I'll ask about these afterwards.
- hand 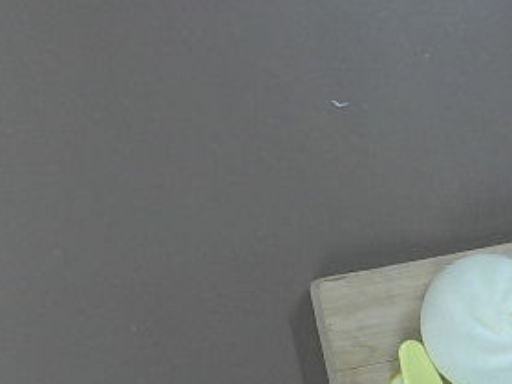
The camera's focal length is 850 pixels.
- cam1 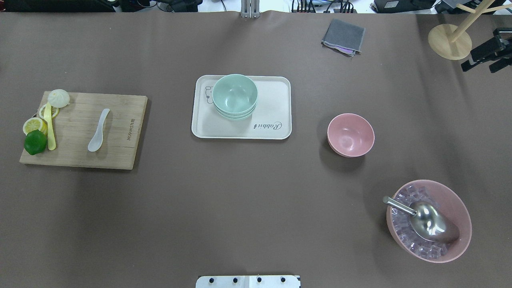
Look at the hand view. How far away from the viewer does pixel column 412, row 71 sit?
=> The camera is 423 mm from pixel column 412, row 71.
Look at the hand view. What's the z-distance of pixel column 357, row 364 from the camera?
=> Depth: 371 mm.
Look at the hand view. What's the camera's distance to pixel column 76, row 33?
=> 398 mm or so.
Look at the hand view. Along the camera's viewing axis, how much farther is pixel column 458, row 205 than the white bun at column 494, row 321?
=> Roughly 66 mm farther from the camera.
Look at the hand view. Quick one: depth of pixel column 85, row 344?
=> The camera is 367 mm from pixel column 85, row 344.
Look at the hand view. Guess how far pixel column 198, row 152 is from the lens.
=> Pixel column 198, row 152 sits about 395 mm away.
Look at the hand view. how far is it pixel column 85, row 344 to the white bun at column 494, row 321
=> Close to 171 mm.
